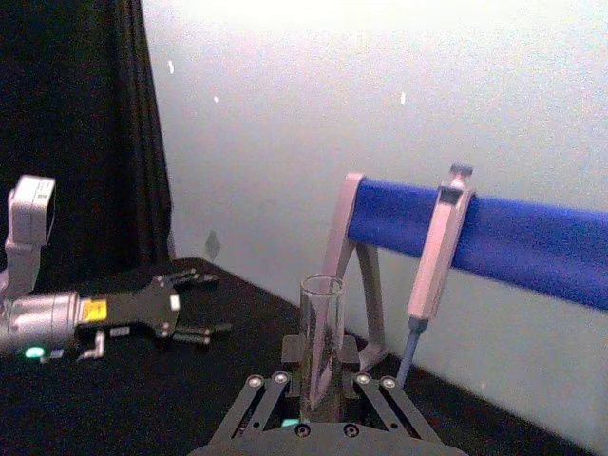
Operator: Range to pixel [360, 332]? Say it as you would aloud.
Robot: Sixty centimetres
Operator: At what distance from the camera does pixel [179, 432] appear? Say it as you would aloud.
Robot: Forty centimetres
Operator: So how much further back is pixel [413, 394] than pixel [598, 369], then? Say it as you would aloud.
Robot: Nine centimetres
